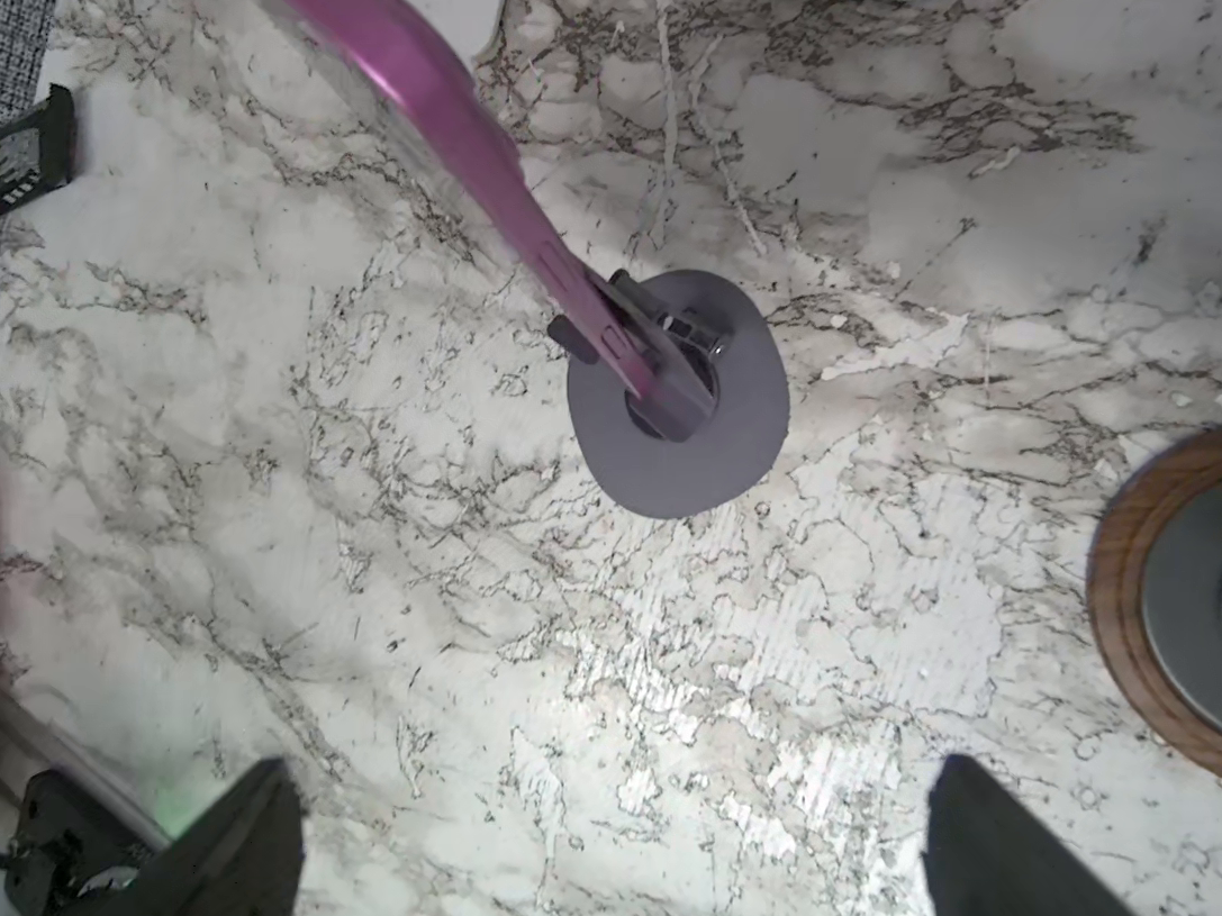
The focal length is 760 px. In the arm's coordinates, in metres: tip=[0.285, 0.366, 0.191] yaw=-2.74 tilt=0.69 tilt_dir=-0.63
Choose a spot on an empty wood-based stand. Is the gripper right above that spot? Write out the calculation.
Empty wood-based stand: at (1196, 488)
Spot straight below the gripper: (819, 600)
Error right in the image ≈ 0.106 m
Error up in the image ≈ 0.037 m
Image right, in the arm's axes = (cos(yaw), sin(yaw)) = (cos(-2.74), sin(-2.74)) = (-0.920, -0.391)
Image up, in the arm's axes = (-sin(yaw), cos(yaw)) = (0.391, -0.920)
Move = error right × image right + error up × image up = 0.106 × (-0.920, -0.391) + 0.037 × (0.391, -0.920) = (-0.083, -0.075) m
New position = tip + move = (0.285, 0.366) + (-0.083, -0.075) = (0.202, 0.291) m
Length of the move = √((-0.083)² + (-0.075)²) = 0.112 m
Lined up (within 0.02 m)? 0.112 ≥ 0.02, so no
